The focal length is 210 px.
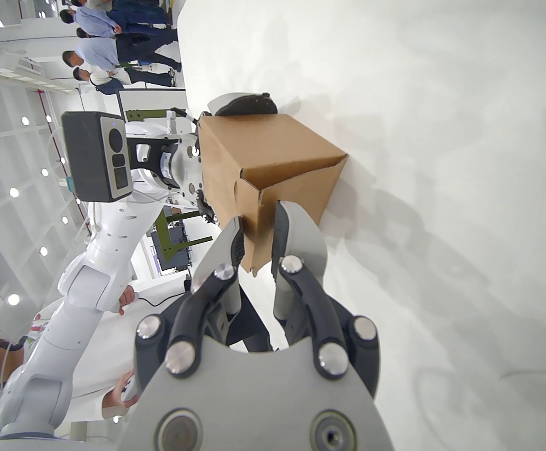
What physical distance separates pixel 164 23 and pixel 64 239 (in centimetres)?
582.1

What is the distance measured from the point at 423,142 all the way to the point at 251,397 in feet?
0.413

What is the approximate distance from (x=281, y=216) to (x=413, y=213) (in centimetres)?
7.4

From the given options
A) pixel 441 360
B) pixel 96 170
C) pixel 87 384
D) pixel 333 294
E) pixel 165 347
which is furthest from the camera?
pixel 87 384

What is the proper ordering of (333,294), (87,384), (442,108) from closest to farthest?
(442,108), (333,294), (87,384)

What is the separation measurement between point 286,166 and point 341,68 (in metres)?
0.076

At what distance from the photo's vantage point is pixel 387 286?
13.6 cm

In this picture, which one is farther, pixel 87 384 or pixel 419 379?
pixel 87 384

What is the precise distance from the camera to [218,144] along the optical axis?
0.425 ft

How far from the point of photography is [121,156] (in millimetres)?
164

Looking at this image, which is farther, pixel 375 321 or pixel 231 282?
pixel 375 321

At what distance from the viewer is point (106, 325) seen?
2.110 feet

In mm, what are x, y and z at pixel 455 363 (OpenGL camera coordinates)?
(108, -85, -104)

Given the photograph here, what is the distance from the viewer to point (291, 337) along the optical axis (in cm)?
8.1

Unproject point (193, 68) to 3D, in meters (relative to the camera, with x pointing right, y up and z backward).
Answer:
(-0.146, 0.284, -0.379)

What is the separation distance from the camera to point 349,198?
0.481 feet

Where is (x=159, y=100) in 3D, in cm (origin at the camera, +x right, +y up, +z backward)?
(-68.8, 72.2, -123.2)

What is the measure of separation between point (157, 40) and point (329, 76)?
10.885 feet

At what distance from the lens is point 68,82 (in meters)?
4.510

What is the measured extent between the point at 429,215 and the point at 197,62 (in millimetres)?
431

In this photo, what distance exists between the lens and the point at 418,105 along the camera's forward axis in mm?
94

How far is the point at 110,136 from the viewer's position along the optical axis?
0.492ft

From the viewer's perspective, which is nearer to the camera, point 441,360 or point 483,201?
point 483,201
